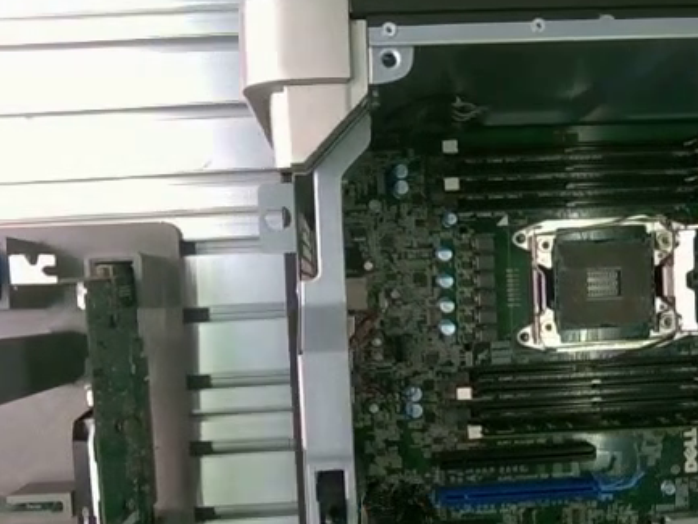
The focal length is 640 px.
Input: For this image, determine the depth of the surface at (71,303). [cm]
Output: approximately 37.1 cm
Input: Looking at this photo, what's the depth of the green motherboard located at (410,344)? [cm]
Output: approximately 35.8 cm
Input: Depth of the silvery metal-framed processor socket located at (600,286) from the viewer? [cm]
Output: approximately 35.8 cm
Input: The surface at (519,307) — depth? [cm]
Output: approximately 35.9 cm
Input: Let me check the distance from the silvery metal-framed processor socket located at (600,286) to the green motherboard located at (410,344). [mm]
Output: approximately 114 mm
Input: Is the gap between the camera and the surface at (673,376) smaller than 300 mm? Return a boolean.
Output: false
